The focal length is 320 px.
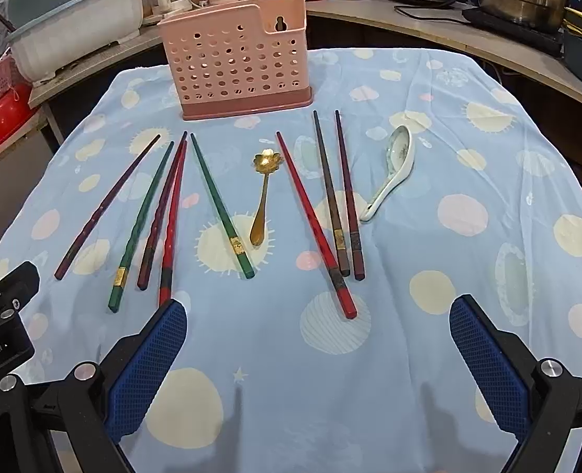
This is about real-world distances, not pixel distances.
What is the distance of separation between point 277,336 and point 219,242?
98mm

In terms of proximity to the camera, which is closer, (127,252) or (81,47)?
(127,252)

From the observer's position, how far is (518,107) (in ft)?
1.12

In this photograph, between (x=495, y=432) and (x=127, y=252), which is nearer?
(x=495, y=432)

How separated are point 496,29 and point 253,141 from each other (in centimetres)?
72.2

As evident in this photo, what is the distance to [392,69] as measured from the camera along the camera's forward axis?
1.475ft

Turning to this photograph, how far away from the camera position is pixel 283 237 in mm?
263

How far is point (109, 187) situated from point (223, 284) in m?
0.22

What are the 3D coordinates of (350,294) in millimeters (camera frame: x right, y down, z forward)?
(40, 40, 219)

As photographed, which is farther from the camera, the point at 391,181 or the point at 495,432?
the point at 391,181

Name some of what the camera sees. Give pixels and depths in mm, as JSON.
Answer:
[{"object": "pink perforated utensil holder", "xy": [237, 63], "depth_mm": 356}, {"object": "light blue dotted cloth", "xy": [475, 258], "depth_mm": 220}, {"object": "gold flower spoon", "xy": [261, 195], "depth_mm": 298}, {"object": "white ceramic spoon", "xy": [400, 153], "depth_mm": 305}]

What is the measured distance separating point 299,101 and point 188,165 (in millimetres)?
169

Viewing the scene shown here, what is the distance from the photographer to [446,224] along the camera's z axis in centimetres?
24.6

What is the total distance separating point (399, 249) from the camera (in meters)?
0.24

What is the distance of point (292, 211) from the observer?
0.28 metres

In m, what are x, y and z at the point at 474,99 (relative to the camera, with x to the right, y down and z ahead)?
(0.249, -0.185, 0.364)

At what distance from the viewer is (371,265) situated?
23.3cm

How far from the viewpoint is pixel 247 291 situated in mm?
232
